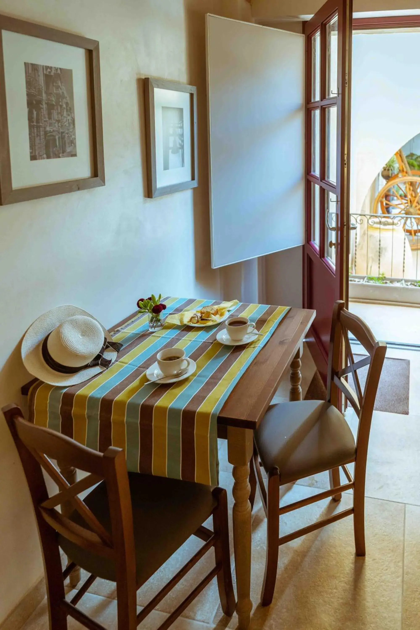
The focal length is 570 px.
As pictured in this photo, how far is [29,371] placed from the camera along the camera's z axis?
1646 mm

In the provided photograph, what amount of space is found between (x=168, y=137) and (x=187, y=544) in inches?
65.9

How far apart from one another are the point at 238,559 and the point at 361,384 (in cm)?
193

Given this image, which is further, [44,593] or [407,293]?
[407,293]

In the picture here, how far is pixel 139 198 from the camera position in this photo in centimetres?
232

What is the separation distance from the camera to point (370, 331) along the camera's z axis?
175cm

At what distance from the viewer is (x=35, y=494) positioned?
1407 millimetres

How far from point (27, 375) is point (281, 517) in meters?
1.12

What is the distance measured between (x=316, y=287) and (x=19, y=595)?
93.4 inches

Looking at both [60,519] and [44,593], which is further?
[44,593]

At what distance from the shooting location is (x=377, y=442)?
2.68m

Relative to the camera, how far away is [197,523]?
59.7 inches

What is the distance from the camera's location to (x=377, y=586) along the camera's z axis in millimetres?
1842

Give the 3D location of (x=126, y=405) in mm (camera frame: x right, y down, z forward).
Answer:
(-225, 245, 1552)

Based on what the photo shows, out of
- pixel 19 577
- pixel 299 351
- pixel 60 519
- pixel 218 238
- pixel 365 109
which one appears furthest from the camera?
pixel 365 109

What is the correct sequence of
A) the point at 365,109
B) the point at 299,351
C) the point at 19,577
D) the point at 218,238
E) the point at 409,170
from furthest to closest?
the point at 409,170 > the point at 365,109 > the point at 218,238 > the point at 299,351 > the point at 19,577

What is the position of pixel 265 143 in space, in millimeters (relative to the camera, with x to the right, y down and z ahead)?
(313, -961, 3221)

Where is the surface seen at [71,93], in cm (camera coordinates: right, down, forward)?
(-43, -69, 180)

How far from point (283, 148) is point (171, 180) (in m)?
1.03

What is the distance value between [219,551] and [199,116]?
7.03 feet

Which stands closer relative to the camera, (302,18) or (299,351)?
(299,351)

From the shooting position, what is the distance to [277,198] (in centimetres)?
336

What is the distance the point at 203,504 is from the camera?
5.12 feet
